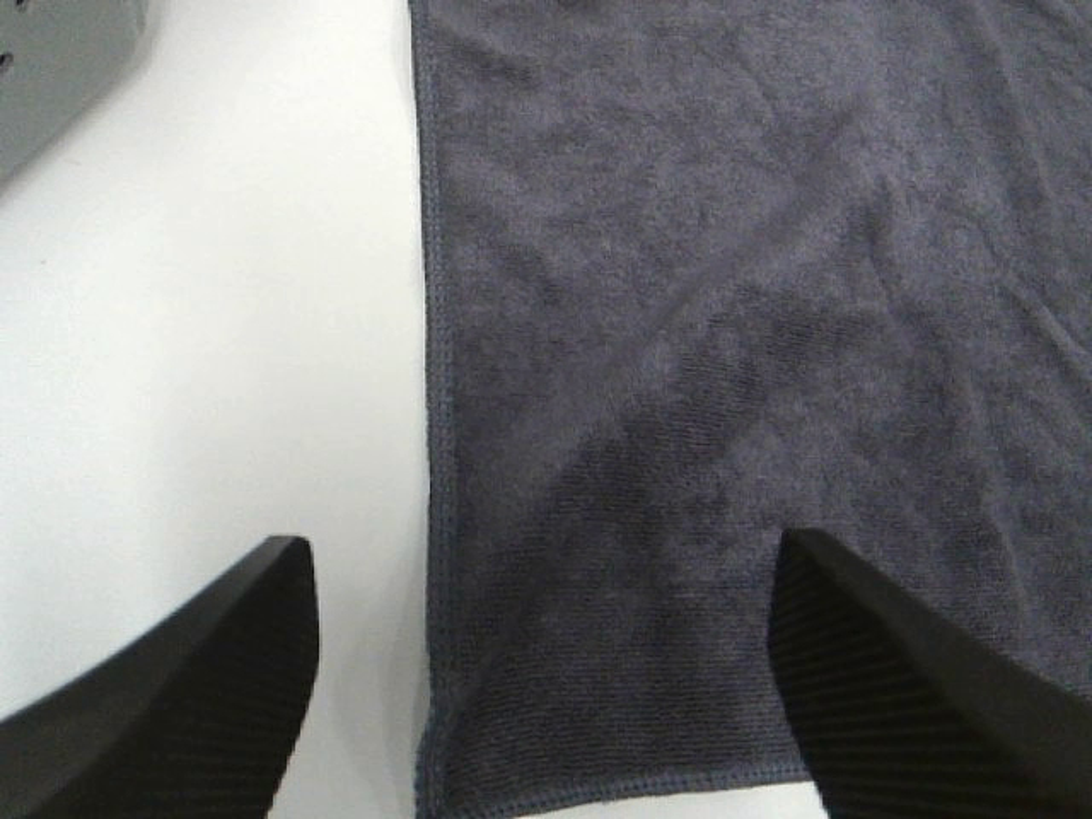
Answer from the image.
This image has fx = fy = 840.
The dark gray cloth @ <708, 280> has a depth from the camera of 25.1 cm.
